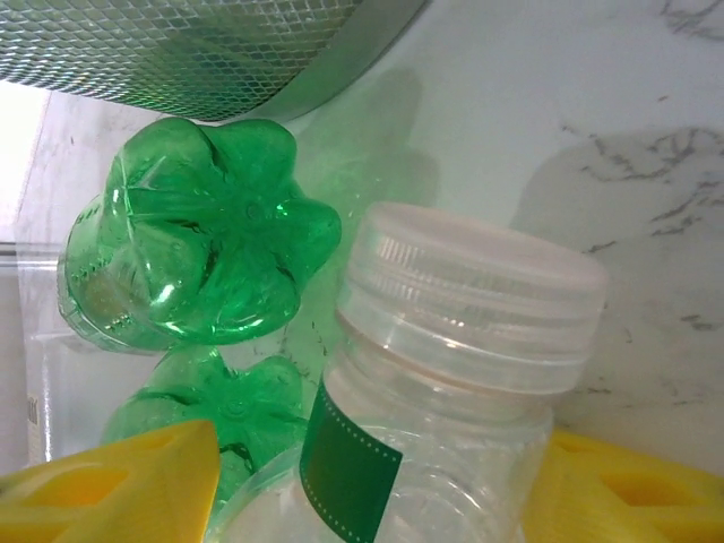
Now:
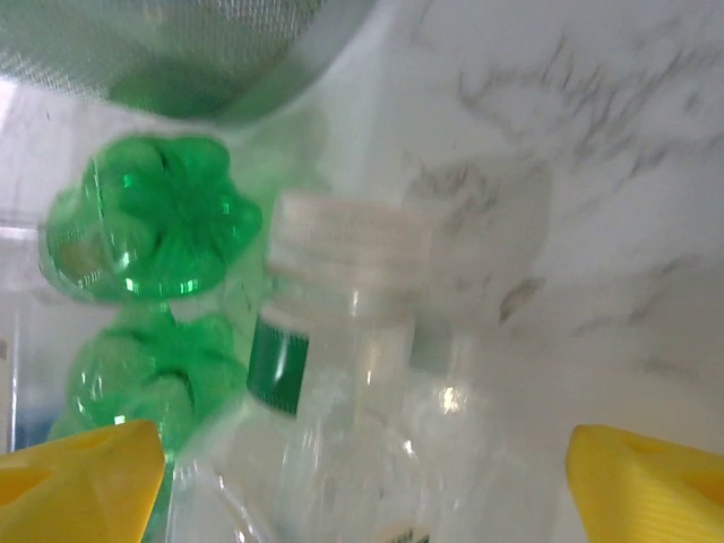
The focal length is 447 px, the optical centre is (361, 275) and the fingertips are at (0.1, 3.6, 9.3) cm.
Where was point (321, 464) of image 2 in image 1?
out of view
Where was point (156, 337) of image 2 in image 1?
[204, 395]
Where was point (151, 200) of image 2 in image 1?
[197, 209]
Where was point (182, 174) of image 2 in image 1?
[238, 171]
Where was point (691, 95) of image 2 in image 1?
out of view
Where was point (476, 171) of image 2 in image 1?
[713, 138]
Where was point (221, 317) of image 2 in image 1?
[285, 362]
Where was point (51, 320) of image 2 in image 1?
[84, 371]
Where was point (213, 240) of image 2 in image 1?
[279, 260]
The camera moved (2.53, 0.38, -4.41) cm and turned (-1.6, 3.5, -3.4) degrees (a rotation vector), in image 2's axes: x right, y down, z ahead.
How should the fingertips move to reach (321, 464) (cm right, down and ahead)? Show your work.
In image 1: out of view, so can't triangulate
Estimated depth: about 10.0 cm
Right of the camera = (x - centre x) * depth / focal length = (321 - 361) * 10.0 / 447 = -0.9 cm
Down from the camera = (y - centre y) * depth / focal length = (464 - 275) * 10.0 / 447 = 4.2 cm
Offset = (right, down, depth) - fingertips = (-0.9, 4.2, 10.0) - (0.1, 3.6, 9.3) = (-1.0, 0.6, 0.7) cm
Between the fingers? yes
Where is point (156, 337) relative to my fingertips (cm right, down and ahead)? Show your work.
In image 1: (204, 395)
Lens distortion: small
Corrected for the turn = (204, 395) rotated by (1.6, -3.5, 3.4) degrees = (167, 374)
Disparity in y = 374 - 337 = 37 px
Pixels from centre = 374 - 275 = 99 px
Depth = (focal length * move down - pixels from centre * move ahead) / disparity = (447 * 0.38 - 99 * (-4.41)) / 37 = (169.86 - (-436.59)) / 37 = 606.45 / 37 = 16.4 cm
Right of the camera = (x - centre x) * depth / focal length = (156 - 361) * 16.4 / 447 = -7.5 cm
Down from the camera = (y - centre y) * depth / focal length = (337 - 275) * 16.4 / 447 = 2.3 cm
Offset = (right, down, depth) - fingertips = (-7.5, 2.3, 16.4) - (0.1, 3.6, 9.3) = (-7.6, -1.3, 7.1) cm
Between the fingers? no
